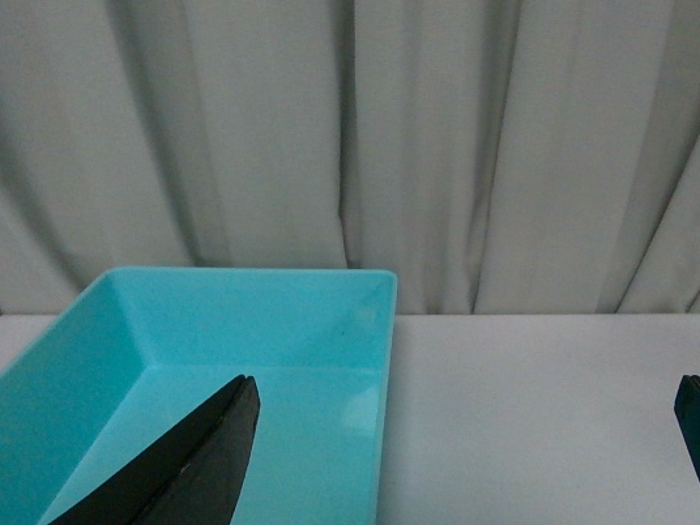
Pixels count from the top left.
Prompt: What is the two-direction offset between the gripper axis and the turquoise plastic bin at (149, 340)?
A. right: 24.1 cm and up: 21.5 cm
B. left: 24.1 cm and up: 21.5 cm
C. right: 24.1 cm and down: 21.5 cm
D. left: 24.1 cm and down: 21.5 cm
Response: D

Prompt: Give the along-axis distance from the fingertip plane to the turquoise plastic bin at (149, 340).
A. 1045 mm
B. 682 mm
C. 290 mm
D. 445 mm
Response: C

